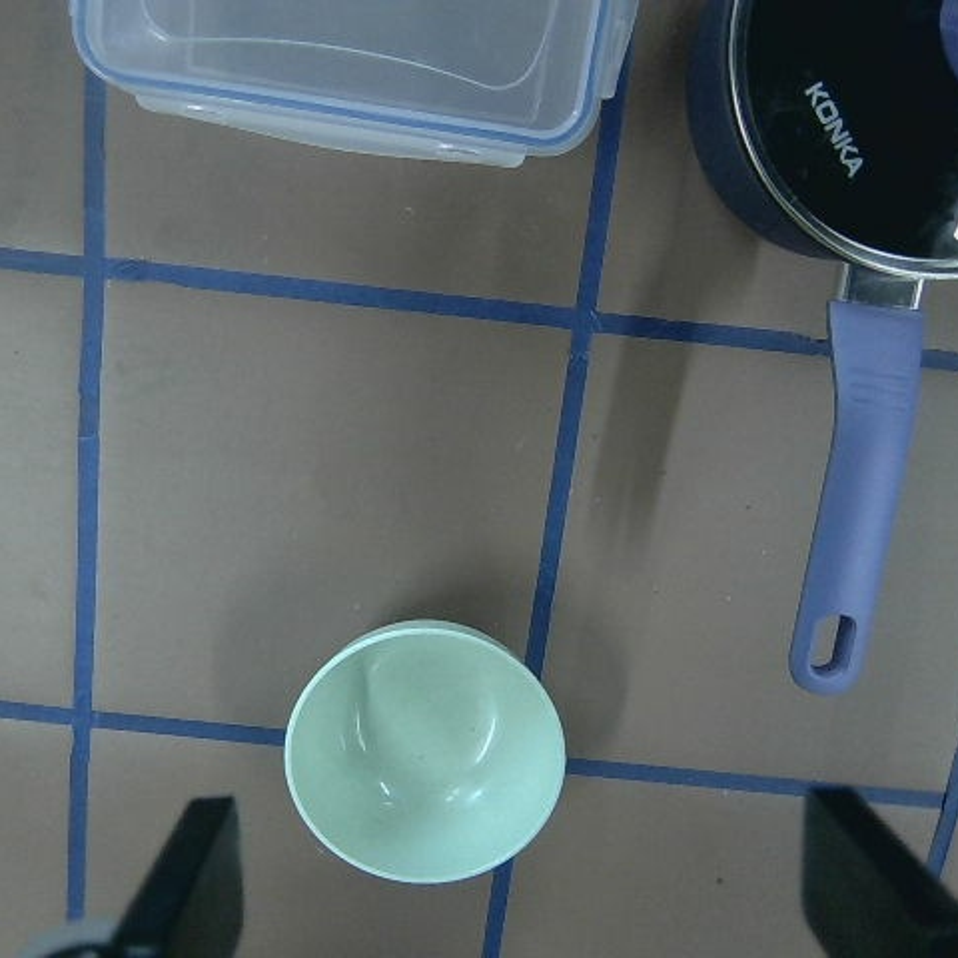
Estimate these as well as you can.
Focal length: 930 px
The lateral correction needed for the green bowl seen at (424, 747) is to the left.
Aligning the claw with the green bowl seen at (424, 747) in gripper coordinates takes 0.03 meters to the left and 0.12 meters down.
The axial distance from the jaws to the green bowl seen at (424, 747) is 0.32 meters.
